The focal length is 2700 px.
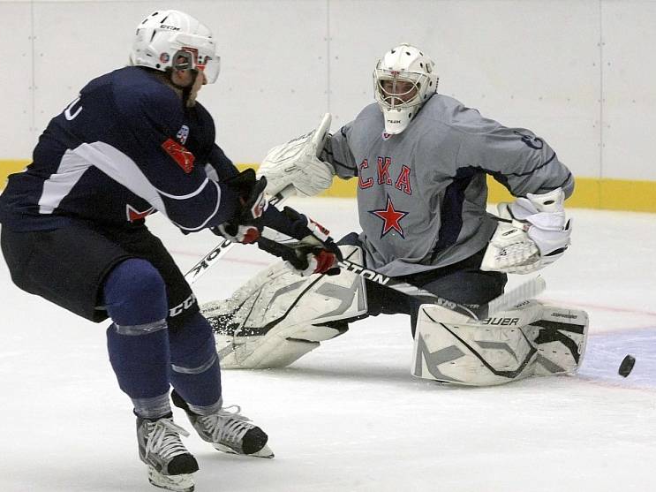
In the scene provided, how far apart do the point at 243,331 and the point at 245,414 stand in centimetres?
109

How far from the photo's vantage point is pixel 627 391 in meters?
7.08

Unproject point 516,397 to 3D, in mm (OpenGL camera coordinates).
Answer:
(491, -392, -7020)

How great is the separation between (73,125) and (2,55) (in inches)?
467

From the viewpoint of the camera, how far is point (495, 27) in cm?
1518

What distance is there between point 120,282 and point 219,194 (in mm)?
308

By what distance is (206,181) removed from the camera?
205 inches

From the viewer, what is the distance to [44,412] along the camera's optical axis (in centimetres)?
669

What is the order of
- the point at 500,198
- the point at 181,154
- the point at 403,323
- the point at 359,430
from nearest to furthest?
the point at 181,154
the point at 359,430
the point at 403,323
the point at 500,198

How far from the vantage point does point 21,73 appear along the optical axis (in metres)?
17.0

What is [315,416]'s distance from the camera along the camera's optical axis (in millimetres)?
6609

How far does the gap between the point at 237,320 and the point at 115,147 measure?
269 centimetres

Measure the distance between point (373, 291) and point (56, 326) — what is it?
5.50ft

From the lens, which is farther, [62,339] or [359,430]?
[62,339]

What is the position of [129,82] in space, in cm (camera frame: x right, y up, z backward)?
(-38, 31, -518)

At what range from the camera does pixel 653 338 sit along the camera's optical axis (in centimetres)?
852

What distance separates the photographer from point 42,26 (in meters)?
17.0

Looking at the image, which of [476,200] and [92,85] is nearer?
[92,85]

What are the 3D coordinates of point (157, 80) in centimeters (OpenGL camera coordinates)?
(-33, 32, -528)

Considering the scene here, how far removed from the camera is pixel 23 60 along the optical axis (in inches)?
670

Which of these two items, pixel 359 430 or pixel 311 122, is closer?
pixel 359 430

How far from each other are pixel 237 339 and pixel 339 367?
0.33m

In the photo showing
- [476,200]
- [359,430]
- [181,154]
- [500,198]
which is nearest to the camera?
[181,154]
